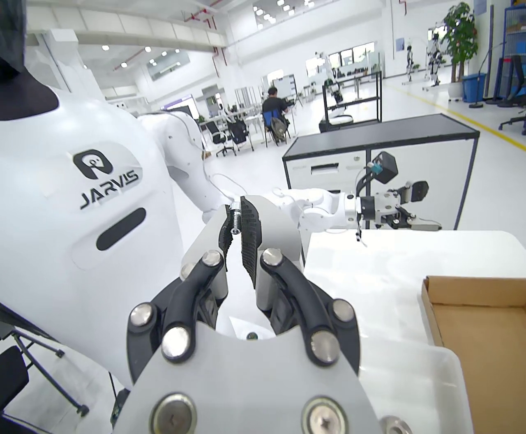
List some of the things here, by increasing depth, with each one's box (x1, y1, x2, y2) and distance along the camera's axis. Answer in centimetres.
1. humanoid robot: [0, 0, 440, 434], 22.5 cm
2. translucent plastic bin: [359, 337, 473, 434], 31.2 cm
3. blue chair: [263, 109, 286, 148], 429.7 cm
4. backpack: [271, 117, 287, 141], 435.4 cm
5. black office chair: [205, 121, 237, 157], 495.9 cm

